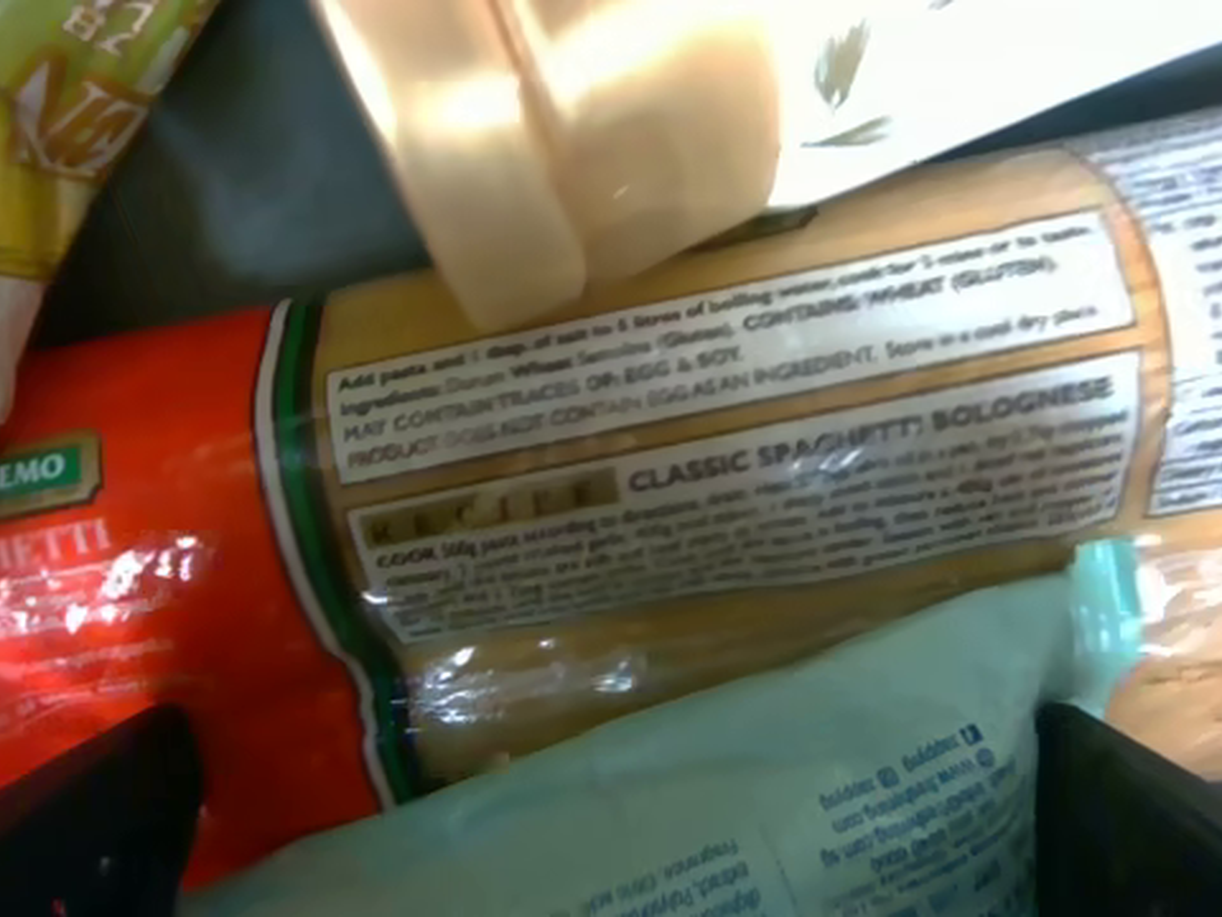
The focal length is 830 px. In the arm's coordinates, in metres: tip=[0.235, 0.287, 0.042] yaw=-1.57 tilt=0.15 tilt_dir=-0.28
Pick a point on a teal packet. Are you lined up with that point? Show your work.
Teal packet: pixel (808, 793)
Spot straight below the gripper: (585, 753)
Error right in the picture ≈ 0.020 m
Error up in the picture ≈ 0.008 m, ignoring height (the point only appears below the landing spot because of the viewpoint)
Picture right, in the arm's axes = (cos(yaw), sin(yaw)) = (cos(-1.57), sin(-1.57)) = (0.001, -1.000)
Picture up, in the arm's axes = (-sin(yaw), cos(yaw)) = (1.000, 0.001)
Move = error right * picture right + error up * picture up = 0.020 * (0.001, -1.000) + 0.008 * (1.000, 0.001) = (0.008, -0.020) m
Target = tip + move = (0.235, 0.287) + (0.008, -0.020) = (0.243, 0.267) m
Distance to move = sqrt(0.008^2 + (-0.020)^2) = 0.022 m
Lined up (within 0.02 m)? 0.022 >= 0.02, so no
